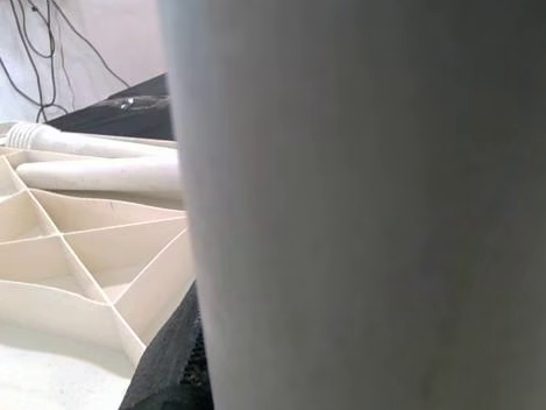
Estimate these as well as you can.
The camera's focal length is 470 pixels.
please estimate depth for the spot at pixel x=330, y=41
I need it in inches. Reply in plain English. Looking through the camera, the spot at pixel x=330, y=41 is about 1.7 inches away.
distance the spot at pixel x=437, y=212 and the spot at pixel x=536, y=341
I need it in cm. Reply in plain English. The spot at pixel x=437, y=212 and the spot at pixel x=536, y=341 sit about 2.2 centimetres from each other.
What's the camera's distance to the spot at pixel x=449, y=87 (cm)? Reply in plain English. The camera is separated from the spot at pixel x=449, y=87 by 4.3 centimetres.
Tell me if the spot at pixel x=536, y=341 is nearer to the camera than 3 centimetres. No.
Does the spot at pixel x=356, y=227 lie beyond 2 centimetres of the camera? Yes.
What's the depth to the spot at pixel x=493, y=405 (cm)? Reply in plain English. The spot at pixel x=493, y=405 has a depth from the camera of 5.7 centimetres.
